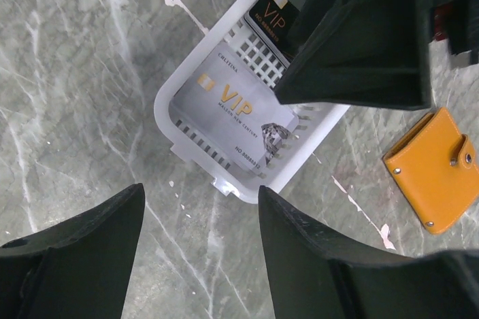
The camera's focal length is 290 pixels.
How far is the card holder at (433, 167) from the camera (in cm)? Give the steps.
Physical size: about 8.2 cm
Opposite edges: (405, 196), (471, 144)
Apparent size = sqrt((471 - 405)^2 + (196 - 144)^2) = 84 px
Depth = focal length * physical size / apparent size = 290 * 8.2 / 84 = 28.3 cm
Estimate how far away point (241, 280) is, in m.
0.255
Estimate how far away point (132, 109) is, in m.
0.212
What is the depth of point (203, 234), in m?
0.239
